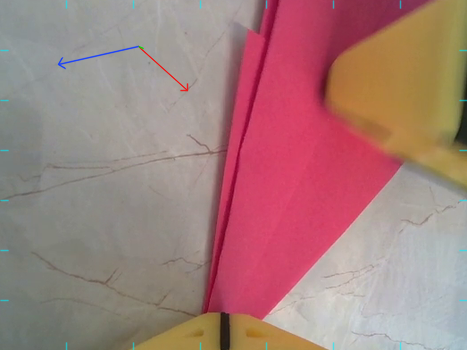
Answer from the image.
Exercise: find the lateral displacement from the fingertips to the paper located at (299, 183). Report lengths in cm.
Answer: 2.3 to the right
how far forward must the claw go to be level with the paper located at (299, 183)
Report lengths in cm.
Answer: 3.1
